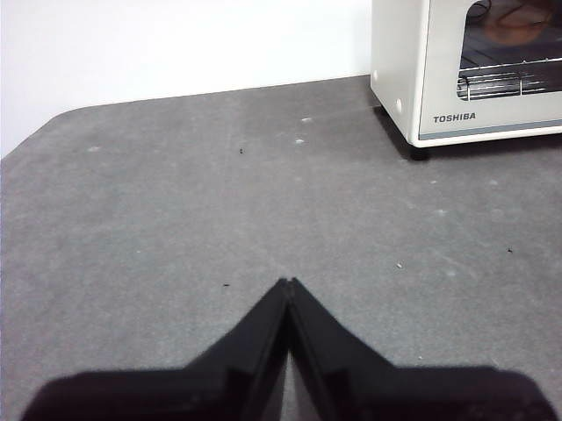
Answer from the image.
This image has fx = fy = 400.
Distance from the fingertips to the potato at (514, 28): 35.3 cm.
To grasp the oven at (399, 62), the jaws have to slide right.
In camera coordinates, the oven at (399, 62) has a depth of 42.1 cm.
